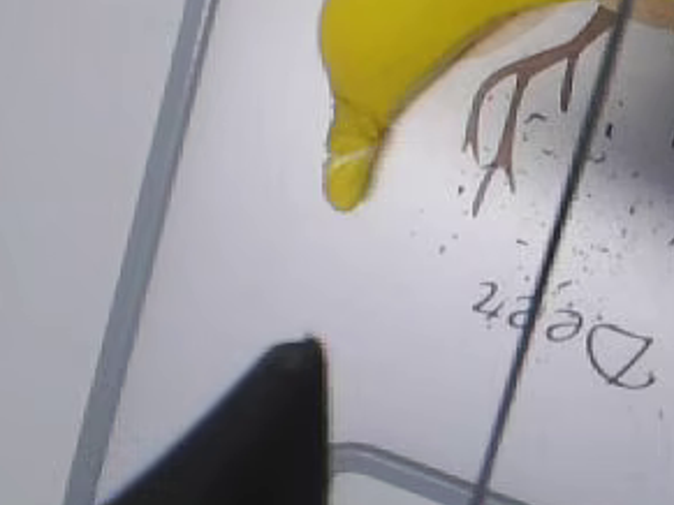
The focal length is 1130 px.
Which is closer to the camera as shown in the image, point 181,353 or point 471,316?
point 471,316

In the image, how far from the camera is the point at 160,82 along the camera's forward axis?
292mm

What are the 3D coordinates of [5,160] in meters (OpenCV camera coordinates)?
(-0.086, -0.025, 0.312)

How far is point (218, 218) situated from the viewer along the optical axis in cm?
29.4

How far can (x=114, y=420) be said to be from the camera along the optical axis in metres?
0.317

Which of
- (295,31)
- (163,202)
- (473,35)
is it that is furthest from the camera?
(163,202)

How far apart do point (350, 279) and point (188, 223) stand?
1.75 inches

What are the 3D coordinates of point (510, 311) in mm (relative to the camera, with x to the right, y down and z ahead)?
(42, 14, 274)

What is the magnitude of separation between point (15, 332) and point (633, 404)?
0.165 meters

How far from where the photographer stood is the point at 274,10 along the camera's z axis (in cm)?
27.7

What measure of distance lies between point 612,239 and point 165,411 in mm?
126

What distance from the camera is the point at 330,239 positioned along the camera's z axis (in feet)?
0.937

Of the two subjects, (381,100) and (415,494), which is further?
(415,494)

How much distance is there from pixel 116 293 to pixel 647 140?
0.143 metres

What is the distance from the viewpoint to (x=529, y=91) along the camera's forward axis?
261 mm

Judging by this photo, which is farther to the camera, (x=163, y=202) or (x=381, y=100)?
(x=163, y=202)

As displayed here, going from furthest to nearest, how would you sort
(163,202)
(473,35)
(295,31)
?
(163,202), (295,31), (473,35)

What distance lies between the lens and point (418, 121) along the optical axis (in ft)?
0.889

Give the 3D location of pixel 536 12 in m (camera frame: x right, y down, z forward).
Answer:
(0.046, -0.055, 0.256)

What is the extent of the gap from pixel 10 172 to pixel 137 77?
4.5 centimetres

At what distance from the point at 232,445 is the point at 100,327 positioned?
221 mm

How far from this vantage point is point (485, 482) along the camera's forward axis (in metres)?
0.287

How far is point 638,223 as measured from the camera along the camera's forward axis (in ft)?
0.851
